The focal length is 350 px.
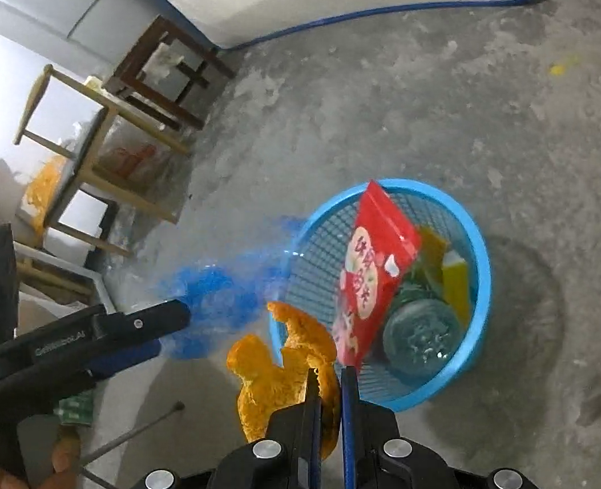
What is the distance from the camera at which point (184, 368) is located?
82.7cm

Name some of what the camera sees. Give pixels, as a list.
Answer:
- large orange peel [282,370]
- clear plastic container [421,331]
- blue bag [225,285]
- basket [475,261]

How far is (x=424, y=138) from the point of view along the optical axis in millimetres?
627

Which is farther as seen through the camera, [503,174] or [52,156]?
[52,156]

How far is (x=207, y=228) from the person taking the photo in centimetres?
97.7

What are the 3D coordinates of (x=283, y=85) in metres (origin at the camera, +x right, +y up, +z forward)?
(-0.063, 0.513, 1.054)

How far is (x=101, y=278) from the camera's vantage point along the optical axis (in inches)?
59.07

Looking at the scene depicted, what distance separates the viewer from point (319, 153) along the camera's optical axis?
2.619ft

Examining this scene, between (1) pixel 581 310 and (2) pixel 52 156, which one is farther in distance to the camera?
(2) pixel 52 156

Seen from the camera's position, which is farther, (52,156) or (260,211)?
(52,156)

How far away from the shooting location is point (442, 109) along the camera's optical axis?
63.0 centimetres

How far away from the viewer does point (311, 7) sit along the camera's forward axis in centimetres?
102.5

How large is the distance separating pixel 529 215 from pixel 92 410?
160.6cm

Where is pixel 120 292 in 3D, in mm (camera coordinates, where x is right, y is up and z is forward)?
(-735, -170, 1282)

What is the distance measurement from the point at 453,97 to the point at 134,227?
4.280 feet

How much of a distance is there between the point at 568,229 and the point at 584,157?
0.459 ft

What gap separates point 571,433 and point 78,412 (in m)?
1.636

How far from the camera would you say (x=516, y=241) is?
0.443 meters
